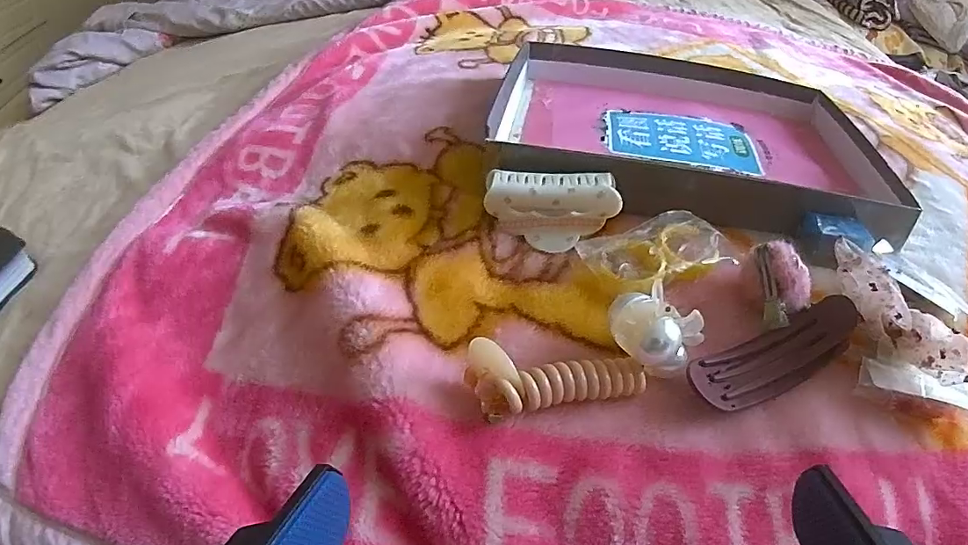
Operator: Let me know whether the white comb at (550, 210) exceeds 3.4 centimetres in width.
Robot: Yes
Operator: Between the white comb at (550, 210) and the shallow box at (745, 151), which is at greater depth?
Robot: The shallow box is deeper.
